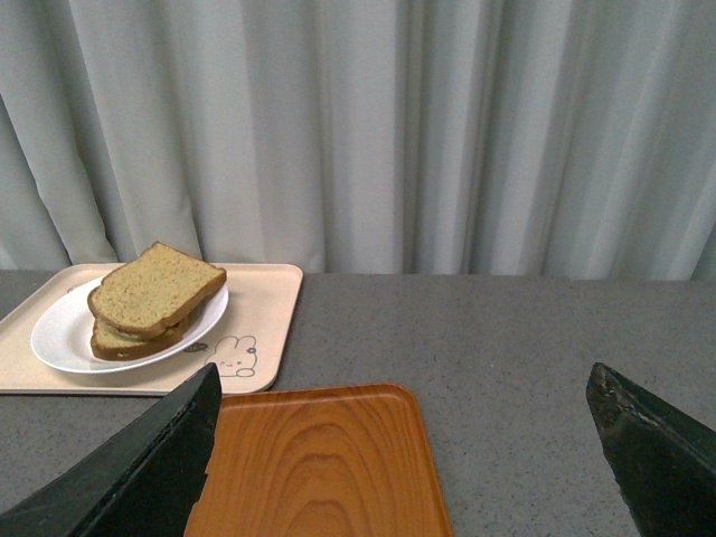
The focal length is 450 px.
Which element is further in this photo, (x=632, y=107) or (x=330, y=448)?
(x=632, y=107)

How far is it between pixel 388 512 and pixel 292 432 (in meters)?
0.12

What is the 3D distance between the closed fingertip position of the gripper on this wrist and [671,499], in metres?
0.06

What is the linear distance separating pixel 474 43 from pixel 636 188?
1.017 ft

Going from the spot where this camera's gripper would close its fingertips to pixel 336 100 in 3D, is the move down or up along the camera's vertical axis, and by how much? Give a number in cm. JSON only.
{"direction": "up", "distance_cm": 24.9}

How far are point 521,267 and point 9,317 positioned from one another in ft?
2.39

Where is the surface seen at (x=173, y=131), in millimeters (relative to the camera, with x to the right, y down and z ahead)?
(-249, -192, 597)

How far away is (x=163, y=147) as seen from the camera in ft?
1.96

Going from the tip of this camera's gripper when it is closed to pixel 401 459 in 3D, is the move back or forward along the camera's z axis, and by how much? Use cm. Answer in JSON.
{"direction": "forward", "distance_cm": 30.3}

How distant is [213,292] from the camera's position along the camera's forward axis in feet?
1.87

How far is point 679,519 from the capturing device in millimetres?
75

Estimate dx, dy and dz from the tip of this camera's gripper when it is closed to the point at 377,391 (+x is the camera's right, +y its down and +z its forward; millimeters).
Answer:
(12, 102, 374)

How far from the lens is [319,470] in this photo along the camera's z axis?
1.302ft

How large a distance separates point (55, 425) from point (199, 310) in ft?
0.63

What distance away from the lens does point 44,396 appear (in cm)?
48.3

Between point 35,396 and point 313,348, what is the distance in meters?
0.31

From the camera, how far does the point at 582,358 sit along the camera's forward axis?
52.4cm

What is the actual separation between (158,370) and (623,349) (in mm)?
552

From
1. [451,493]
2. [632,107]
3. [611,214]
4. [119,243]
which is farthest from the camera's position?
[119,243]

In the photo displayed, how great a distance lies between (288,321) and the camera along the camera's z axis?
22.87 inches

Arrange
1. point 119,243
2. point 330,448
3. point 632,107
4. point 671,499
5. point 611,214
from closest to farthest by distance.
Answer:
point 671,499, point 330,448, point 632,107, point 611,214, point 119,243

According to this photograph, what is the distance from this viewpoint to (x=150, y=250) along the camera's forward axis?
0.57 meters

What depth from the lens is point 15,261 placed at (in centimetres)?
70.3

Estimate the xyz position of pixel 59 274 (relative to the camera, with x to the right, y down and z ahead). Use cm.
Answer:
(-45.0, 0.1, 66.5)

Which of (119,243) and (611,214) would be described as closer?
(611,214)

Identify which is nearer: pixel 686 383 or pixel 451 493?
pixel 451 493

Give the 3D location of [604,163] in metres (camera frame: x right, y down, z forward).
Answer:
(0.344, -0.154, 0.619)
